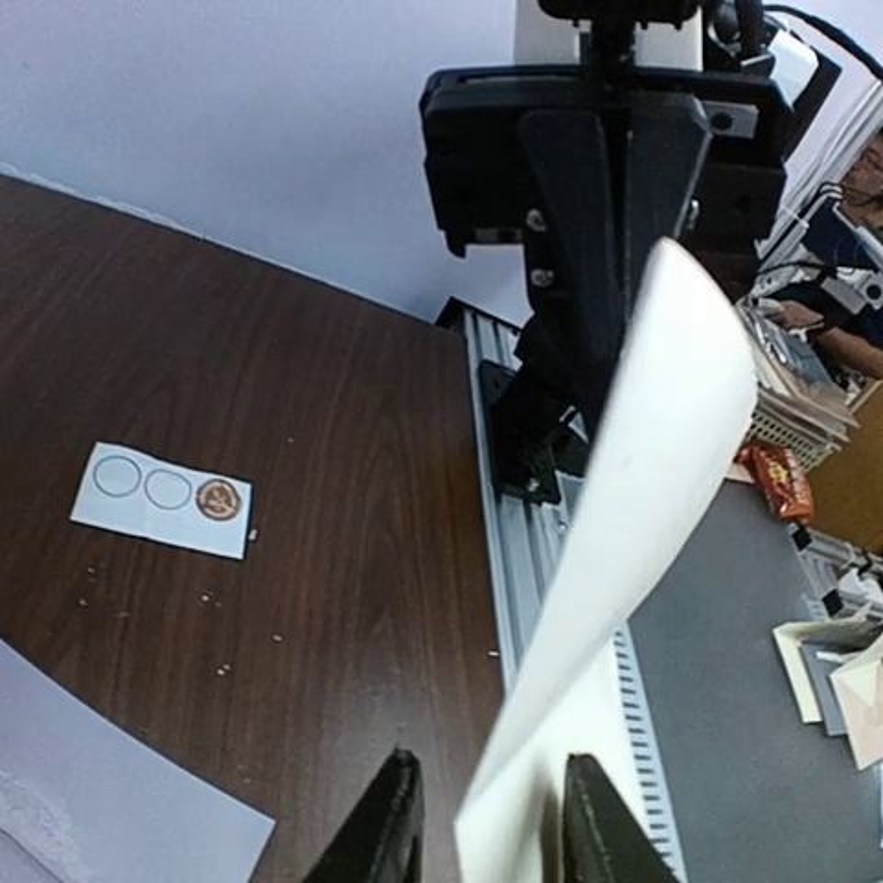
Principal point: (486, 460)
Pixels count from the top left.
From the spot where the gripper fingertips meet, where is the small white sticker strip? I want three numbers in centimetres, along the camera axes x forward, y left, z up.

(26.5, 22.8, 3.0)

